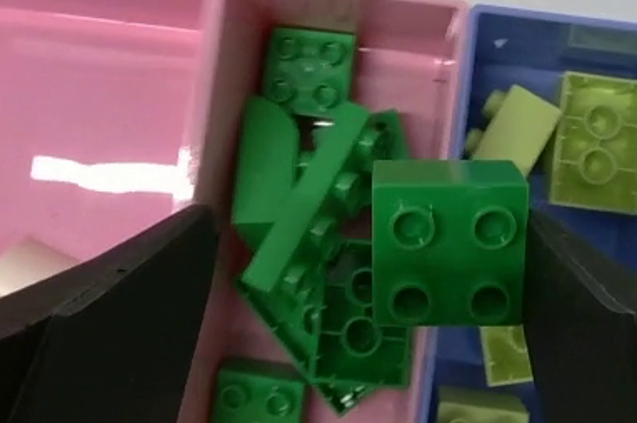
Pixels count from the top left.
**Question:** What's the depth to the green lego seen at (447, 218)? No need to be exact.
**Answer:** About 0.13 meters.

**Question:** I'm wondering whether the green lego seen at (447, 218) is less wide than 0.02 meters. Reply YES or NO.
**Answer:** NO

